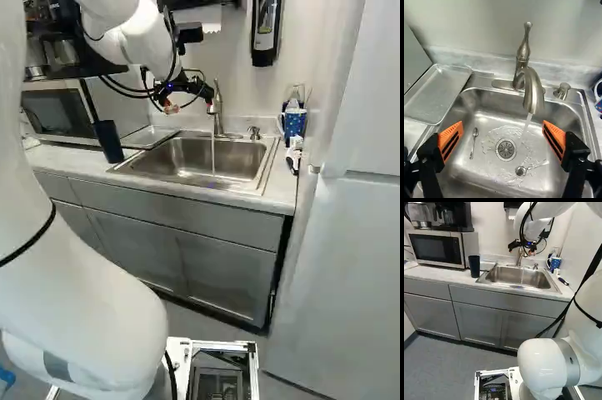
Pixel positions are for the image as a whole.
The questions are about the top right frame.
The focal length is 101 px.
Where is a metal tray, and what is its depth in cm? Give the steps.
Location: (431, 94)
Edge pixels: (413, 119), (453, 65)
Apparent span = √((453 − 413)² + (119 − 65)²) = 67 px
Physical span ≈ 31.6 cm
Distance from the camera = focal length × physical span ÷ apparent span = 101 × 31.6 ÷ 67 = 47.6 cm
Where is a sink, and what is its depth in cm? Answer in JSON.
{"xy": [473, 175], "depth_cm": 47.6}
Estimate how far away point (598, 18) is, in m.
0.302
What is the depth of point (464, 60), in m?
0.528
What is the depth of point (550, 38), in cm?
38.4
